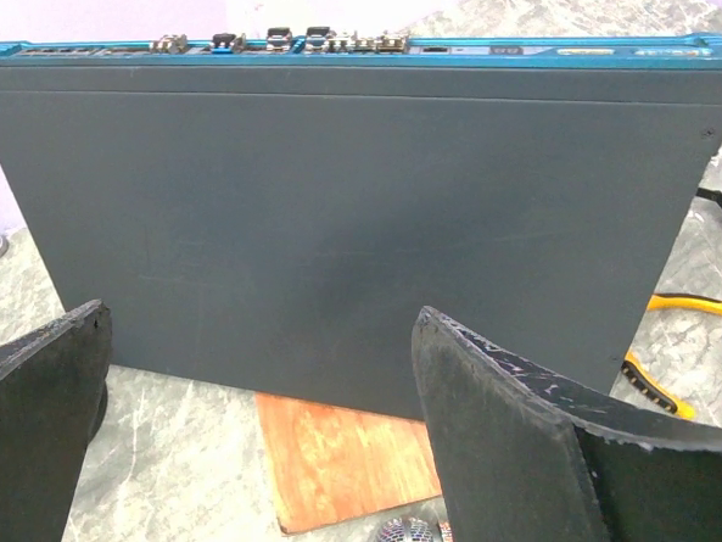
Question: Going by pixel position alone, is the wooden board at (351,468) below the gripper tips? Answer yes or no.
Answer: yes

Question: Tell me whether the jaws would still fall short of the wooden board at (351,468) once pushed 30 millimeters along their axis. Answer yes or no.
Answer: yes

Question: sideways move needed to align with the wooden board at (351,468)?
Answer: 62 millimeters to the right

